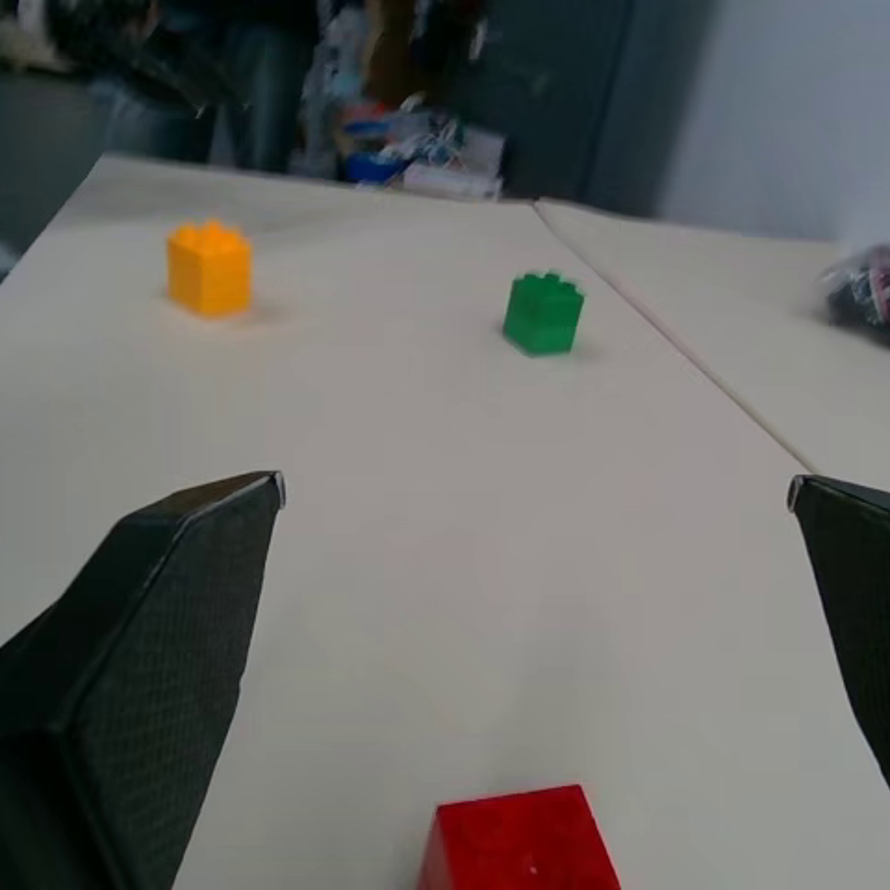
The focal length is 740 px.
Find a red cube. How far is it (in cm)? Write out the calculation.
Position in the image: (520, 844)
Edges: (431, 837), (601, 837)
Apparent span = 601 - 431 = 170 px
Real span ≈ 3.2 cm
Depth = focal length × real span / apparent span = 740 × 3.2 / 170 = 13.9 cm
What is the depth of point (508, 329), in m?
0.439
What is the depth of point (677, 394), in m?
0.418
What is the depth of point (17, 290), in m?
0.378
